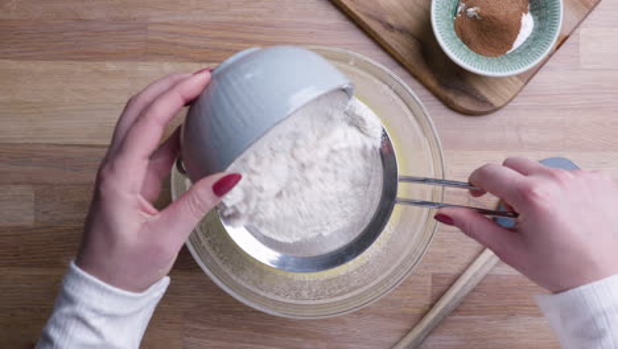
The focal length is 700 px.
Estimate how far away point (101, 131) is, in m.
0.681
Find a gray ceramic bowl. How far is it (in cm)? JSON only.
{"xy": [251, 103], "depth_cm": 48.0}
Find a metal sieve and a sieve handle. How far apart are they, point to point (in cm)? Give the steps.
Metal sieve: pixel (353, 230), depth ≈ 63.7 cm
Sieve handle: pixel (448, 205), depth ≈ 59.4 cm
Gap in the image plane ≈ 8.1 cm
Depth gap = 63.7 − 59.4 = 4.3 cm
Total distance = √(gap in the image plane² + depth gap²) = √(8.1² + 4.3²) = 9.2 cm
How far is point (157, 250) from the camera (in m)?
0.529
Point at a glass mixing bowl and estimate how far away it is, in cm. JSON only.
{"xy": [378, 254], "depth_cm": 65.6}
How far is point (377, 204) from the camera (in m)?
0.637
